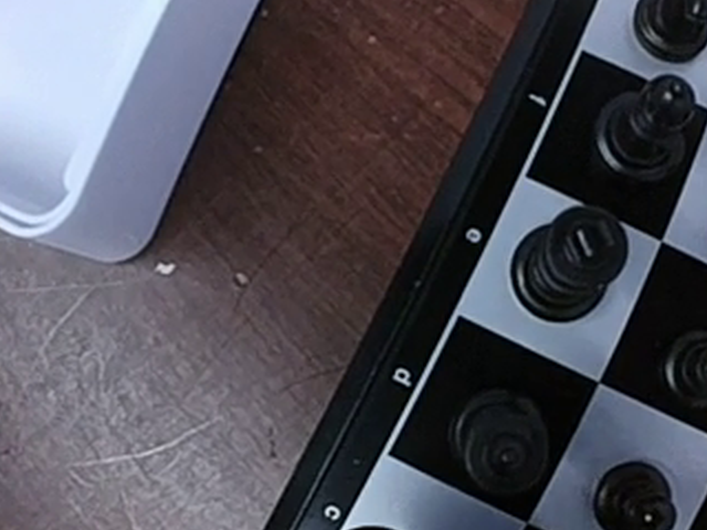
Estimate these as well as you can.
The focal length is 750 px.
**Which is the more distant of pixel x=12, y=93 and the board at x=471, y=232?**
pixel x=12, y=93

**Can you measure pixel x=668, y=436 to the board at x=471, y=232 in mm?**
58

**What distance is pixel x=641, y=9 from the camera at in mm?**
147

**hey which is further back, pixel x=29, y=334 or pixel x=703, y=418**
pixel x=29, y=334

**I'd like the distance from the camera to pixel x=290, y=497. Give it in mm.**
150

**How far does pixel x=394, y=34 lie from the point of view of this shot in mm?**
177

**Tell me the distance from the viewpoint to pixel x=668, y=436. Give it in mm.**
139

